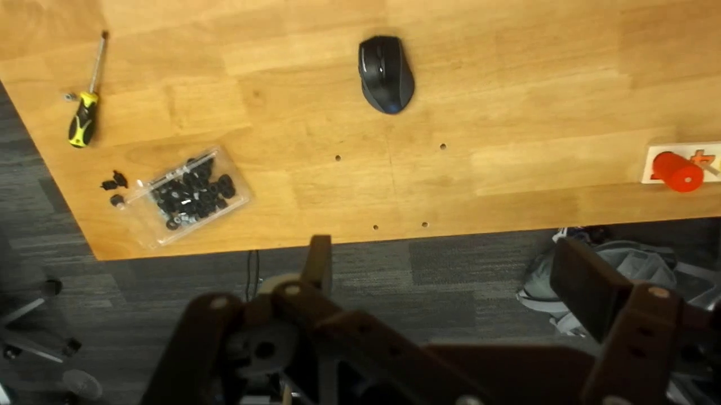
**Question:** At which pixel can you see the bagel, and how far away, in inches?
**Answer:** Can't see any bagel.

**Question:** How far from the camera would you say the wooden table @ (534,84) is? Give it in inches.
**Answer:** 21.7

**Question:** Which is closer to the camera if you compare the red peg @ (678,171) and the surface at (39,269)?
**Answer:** red peg @ (678,171)

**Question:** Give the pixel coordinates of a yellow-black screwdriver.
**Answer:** (84,118)

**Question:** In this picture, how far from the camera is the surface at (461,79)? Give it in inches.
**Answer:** 22.1

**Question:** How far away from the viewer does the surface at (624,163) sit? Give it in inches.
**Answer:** 22.9

